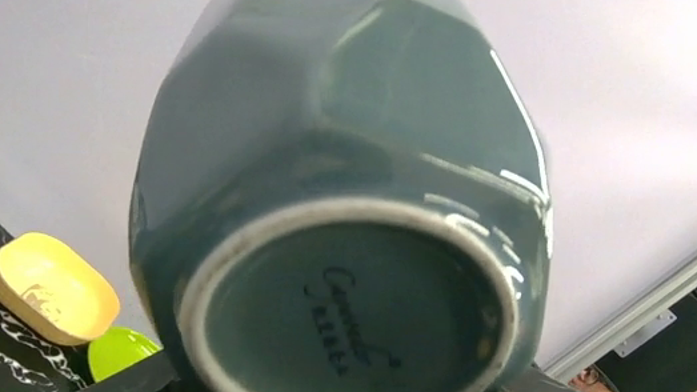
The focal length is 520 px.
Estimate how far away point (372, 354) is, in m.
0.082
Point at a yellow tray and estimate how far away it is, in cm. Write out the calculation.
Location: (40, 276)
Edge pixels: (2, 247), (103, 333)
Size in the image = sqrt((103 - 2)**2 + (333 - 247)**2) = 133 px
True size ~ 14.4 cm
Distance = focal length * true size / size in the image = 520 * 14.4 / 133 = 56.3 cm
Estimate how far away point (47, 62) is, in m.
0.665
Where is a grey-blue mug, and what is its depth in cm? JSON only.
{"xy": [341, 203], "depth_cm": 6.8}
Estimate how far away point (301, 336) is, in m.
0.080
